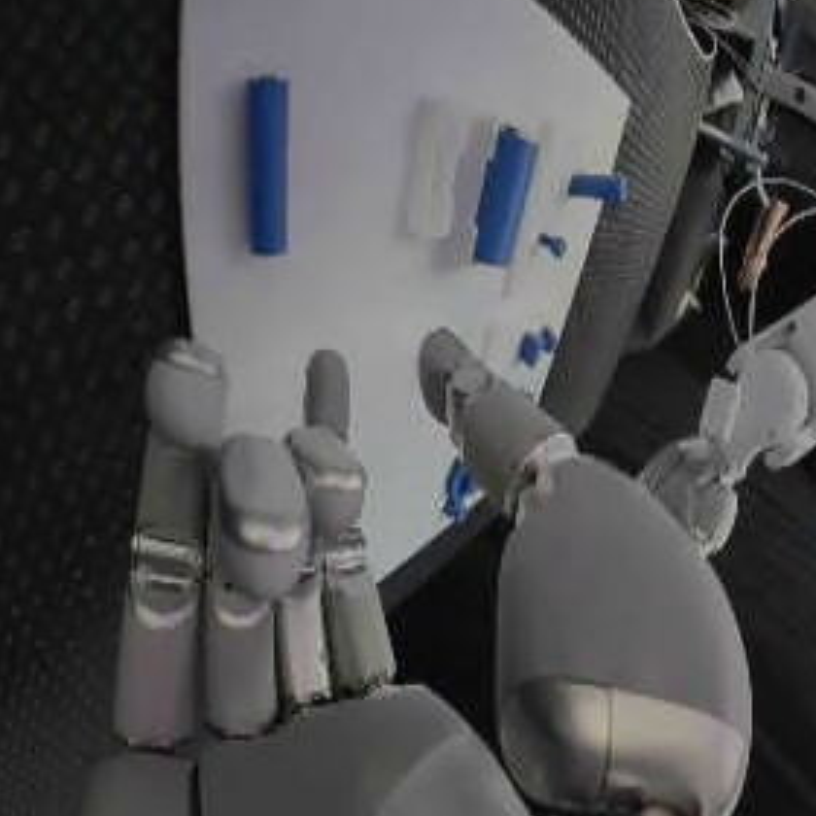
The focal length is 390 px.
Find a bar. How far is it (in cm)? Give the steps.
Pixel: (266, 167)
Edge pixels: (268, 77), (268, 255)
Apparent span = 255 - 77 = 178 px
Physical span: about 5.0 cm
Distance = focal length * physical span / apparent span = 390 * 5.0 / 178 = 11.0 cm
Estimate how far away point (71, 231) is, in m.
0.092
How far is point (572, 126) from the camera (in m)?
0.237
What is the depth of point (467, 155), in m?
0.190
